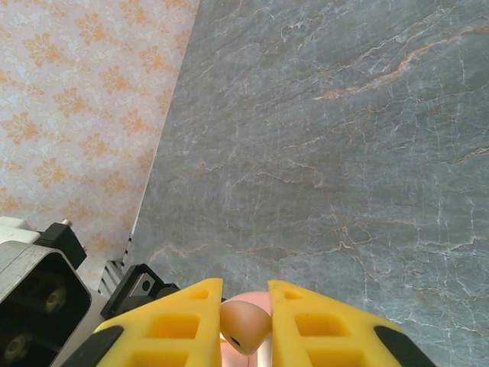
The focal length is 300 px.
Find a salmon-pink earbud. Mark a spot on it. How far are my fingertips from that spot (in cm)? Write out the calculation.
Where the fingertips would meet: pixel (248, 293), depth ~ 9.3 cm
Salmon-pink earbud: pixel (245, 323), depth ~ 8.9 cm
Ahead = object depth - fingertip depth = 8.9 - 9.3 = -0.4 cm
Right of the fingertips ~ -0.1 cm
Down from the fingertips ~ 0.7 cm
Total distance = sqrt(ahead**2 + right**2 + down**2) = sqrt((-0.4)**2 + (-0.1)**2 + 0.7**2) = 0.8 cm
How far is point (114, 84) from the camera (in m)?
0.61
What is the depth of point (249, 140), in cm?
41.6
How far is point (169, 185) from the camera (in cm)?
55.1
